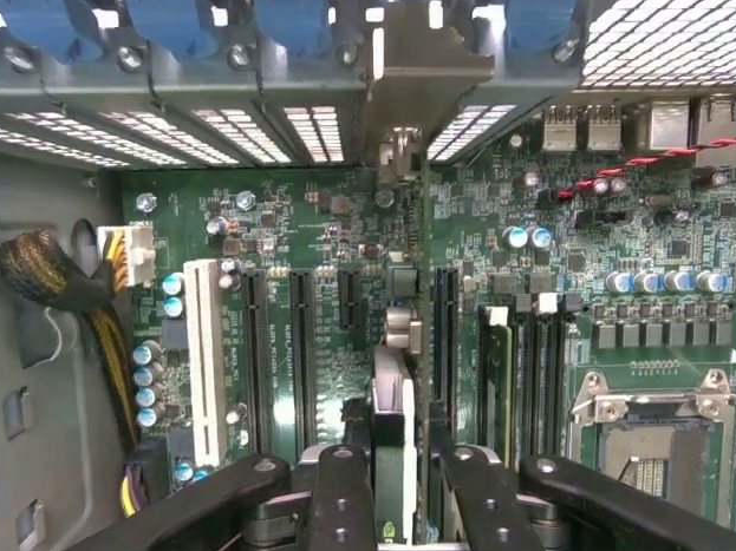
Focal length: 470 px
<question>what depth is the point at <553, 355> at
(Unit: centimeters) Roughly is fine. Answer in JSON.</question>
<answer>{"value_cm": 20}</answer>
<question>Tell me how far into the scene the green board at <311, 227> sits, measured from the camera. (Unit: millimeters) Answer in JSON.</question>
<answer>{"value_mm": 197}</answer>
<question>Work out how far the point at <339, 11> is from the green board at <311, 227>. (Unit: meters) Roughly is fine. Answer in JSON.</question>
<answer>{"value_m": 0.12}</answer>
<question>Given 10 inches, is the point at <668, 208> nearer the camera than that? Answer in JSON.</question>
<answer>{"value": true}</answer>
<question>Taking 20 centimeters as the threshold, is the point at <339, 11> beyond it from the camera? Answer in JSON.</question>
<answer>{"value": false}</answer>
